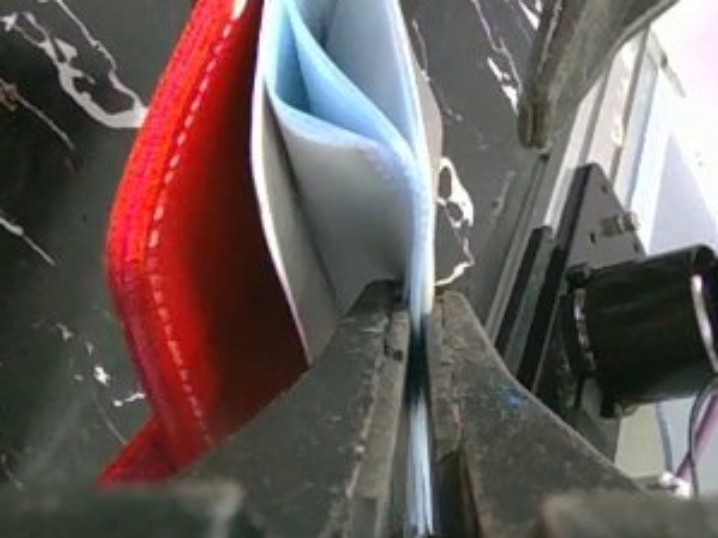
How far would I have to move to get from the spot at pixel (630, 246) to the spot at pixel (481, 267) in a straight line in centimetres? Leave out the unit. 15.1
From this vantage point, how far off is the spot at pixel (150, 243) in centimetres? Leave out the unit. 11.0
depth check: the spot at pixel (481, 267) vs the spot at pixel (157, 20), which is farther spot at pixel (481, 267)
